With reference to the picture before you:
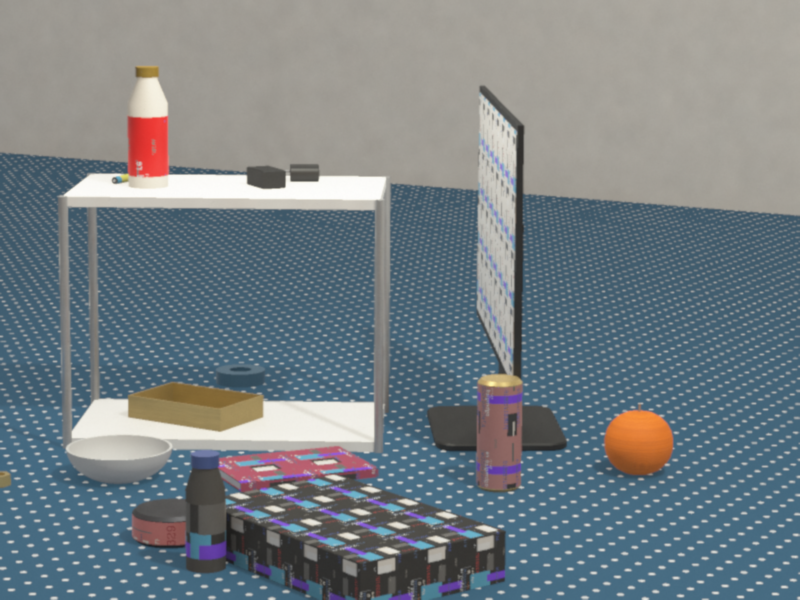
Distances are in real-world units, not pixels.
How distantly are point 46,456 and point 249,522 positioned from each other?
1.852 feet

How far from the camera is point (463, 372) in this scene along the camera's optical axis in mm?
3390

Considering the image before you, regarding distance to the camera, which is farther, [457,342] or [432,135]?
[432,135]

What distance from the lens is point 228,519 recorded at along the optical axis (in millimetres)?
2425

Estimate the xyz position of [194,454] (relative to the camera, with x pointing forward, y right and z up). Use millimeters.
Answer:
(2393, -215, -161)

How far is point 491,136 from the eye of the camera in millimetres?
3022

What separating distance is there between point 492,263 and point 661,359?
571 mm

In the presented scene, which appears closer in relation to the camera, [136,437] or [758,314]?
[136,437]

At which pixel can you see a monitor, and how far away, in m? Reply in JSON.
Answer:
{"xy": [499, 280], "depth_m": 2.915}

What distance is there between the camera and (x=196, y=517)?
7.838 feet

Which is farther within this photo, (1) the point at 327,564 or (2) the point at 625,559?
(2) the point at 625,559

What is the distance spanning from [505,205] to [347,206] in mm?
197

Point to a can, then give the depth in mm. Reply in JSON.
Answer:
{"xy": [499, 433], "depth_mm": 2707}

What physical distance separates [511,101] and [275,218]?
2.360ft

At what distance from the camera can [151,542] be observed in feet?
8.153

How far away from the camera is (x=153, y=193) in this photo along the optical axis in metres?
2.897

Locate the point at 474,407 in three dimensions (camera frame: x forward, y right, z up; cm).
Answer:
(312.0, 10.1, -14.6)

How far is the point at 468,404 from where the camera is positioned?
3.183 metres

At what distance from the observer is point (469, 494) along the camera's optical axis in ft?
8.907
